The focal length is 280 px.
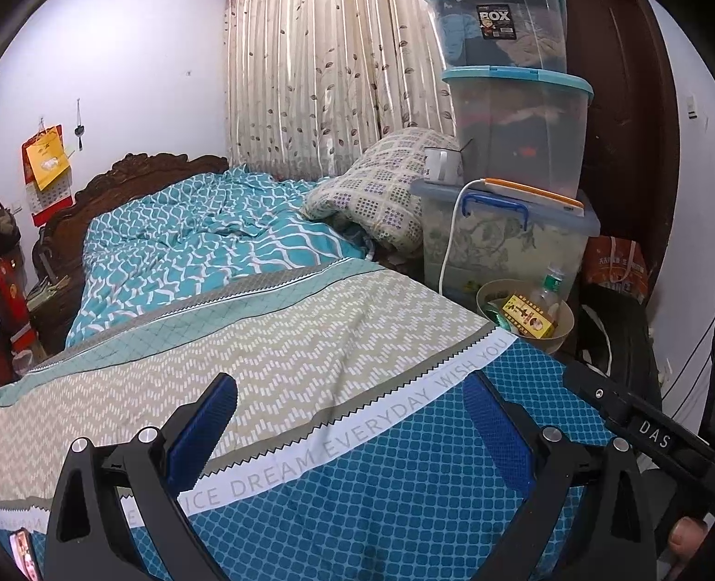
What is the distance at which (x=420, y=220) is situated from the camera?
0.739 metres

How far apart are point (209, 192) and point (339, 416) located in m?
1.943

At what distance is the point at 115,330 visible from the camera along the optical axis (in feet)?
1.466

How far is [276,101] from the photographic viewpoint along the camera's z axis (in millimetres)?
1566

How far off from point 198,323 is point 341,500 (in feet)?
1.398

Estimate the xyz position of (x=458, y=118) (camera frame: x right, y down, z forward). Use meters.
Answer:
(0.240, -0.409, 0.554)

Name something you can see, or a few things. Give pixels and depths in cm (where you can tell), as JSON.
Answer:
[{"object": "clear storage boxes", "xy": [520, 128]}, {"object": "bedspread", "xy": [313, 335], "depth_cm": 44.2}, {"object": "curtain", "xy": [331, 81], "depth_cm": 129.9}, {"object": "brown door", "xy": [621, 104]}]

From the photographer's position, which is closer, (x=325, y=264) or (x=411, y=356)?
(x=411, y=356)

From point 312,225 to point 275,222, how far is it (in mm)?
201

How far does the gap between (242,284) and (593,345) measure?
0.974 m

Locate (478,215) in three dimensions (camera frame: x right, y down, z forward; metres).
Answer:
(0.271, -0.168, 0.577)

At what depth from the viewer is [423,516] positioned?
18.7 cm

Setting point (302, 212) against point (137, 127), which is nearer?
point (302, 212)

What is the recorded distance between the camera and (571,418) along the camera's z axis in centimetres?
24.7

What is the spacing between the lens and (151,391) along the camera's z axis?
327 millimetres

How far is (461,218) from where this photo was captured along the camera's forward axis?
0.608 meters

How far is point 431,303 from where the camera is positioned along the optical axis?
51.2 centimetres

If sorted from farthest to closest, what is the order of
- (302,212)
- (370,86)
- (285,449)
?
1. (370,86)
2. (302,212)
3. (285,449)
